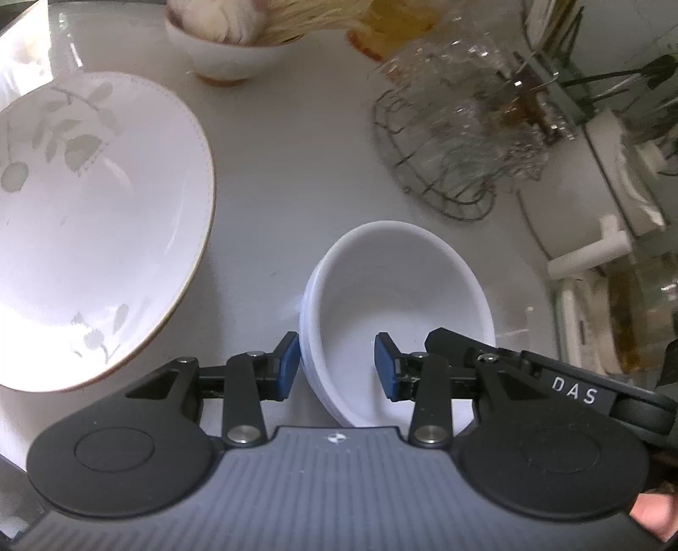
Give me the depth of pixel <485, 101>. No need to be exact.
19 centimetres
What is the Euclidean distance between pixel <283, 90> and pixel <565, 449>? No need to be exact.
30 centimetres
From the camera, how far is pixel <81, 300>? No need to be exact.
13 centimetres
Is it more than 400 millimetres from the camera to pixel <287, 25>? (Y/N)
N
